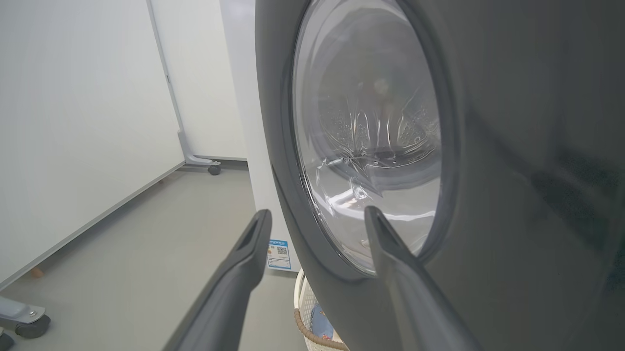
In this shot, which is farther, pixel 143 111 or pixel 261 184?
pixel 143 111

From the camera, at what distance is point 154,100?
3.431ft

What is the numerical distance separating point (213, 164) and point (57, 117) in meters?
0.636

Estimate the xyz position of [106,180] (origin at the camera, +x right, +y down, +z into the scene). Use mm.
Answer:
(-759, -22, 872)

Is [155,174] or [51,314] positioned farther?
[155,174]

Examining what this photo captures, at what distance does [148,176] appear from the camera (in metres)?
1.055

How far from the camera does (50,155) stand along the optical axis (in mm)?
696

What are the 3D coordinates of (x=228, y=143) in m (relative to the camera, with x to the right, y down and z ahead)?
(-0.423, -0.222, 1.234)

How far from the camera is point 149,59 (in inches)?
39.34

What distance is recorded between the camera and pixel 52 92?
68.1 centimetres

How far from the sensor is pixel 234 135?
3.955 feet

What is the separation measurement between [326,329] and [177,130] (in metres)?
1.153

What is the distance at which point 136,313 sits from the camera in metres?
0.599

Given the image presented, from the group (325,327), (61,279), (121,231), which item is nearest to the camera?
(325,327)

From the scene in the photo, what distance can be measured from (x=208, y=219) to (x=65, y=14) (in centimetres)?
79.0

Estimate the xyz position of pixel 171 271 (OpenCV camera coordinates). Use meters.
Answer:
(-0.422, 0.260, 0.720)

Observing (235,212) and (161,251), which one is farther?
(235,212)

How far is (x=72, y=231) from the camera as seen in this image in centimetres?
77.2

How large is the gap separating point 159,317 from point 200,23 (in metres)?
1.069

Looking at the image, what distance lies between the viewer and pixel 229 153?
4.161 feet

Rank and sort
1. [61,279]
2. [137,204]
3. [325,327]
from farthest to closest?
[137,204]
[61,279]
[325,327]

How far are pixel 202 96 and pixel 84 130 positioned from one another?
1.591 feet

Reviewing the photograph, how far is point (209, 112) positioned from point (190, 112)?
4.16 inches
